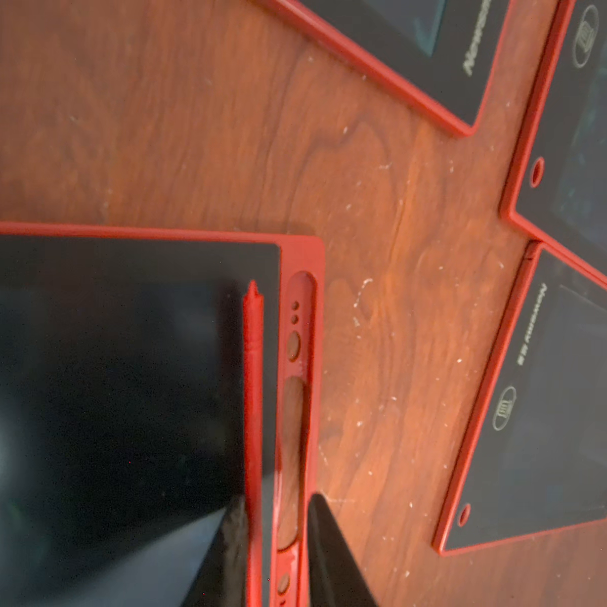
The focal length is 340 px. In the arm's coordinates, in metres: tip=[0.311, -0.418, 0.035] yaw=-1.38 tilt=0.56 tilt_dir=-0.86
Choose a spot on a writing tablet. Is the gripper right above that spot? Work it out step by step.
Writing tablet: pixel (424, 45)
Where the gripper would land: (280, 501)
Offset right in the image ≈ 0.048 m
Offset up in the image ≈ 0.119 m
Image right, in the arm's axes = (cos(yaw), sin(yaw)) = (cos(-1.38), sin(-1.38)) = (0.190, -0.982)
Image up, in the arm's axes = (-sin(yaw), cos(yaw)) = (0.982, 0.190)
Move = offset right × image right + offset up × image up = 0.048 × (0.190, -0.982) + 0.119 × (0.982, 0.190) = (0.126, -0.025) m
New position = tip + move = (0.311, -0.418) + (0.126, -0.025) = (0.437, -0.443) m
Distance to move = √(0.126² + (-0.025)²) = 0.128 m
Lined up (within 0.02 m)? 0.128 ≥ 0.02, so no
